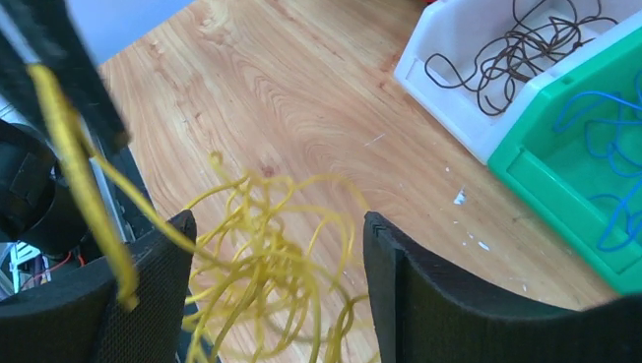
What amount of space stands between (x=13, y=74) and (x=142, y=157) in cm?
42.4

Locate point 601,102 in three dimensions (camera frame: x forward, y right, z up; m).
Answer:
(0.308, 0.198, 0.056)

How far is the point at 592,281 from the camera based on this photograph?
288mm

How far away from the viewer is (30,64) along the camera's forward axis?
0.069m

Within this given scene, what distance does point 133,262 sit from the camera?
94mm

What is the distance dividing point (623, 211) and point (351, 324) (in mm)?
204

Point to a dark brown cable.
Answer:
[514,52]

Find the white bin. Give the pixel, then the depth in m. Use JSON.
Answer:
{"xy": [456, 126], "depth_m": 0.334}

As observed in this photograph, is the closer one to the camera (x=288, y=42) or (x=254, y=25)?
(x=288, y=42)

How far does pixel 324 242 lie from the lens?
354mm

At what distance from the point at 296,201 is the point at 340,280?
0.278 ft

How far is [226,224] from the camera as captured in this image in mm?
388

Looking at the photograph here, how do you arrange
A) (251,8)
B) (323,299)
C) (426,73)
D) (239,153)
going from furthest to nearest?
(251,8)
(239,153)
(426,73)
(323,299)

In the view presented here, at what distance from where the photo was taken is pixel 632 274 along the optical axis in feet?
0.815

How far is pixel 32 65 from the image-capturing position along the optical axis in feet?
0.225

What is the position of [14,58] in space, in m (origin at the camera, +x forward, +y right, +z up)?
(0.067, -0.051, 0.021)

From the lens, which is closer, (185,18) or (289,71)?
(289,71)

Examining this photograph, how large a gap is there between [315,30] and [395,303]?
0.438 metres

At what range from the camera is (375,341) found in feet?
0.999
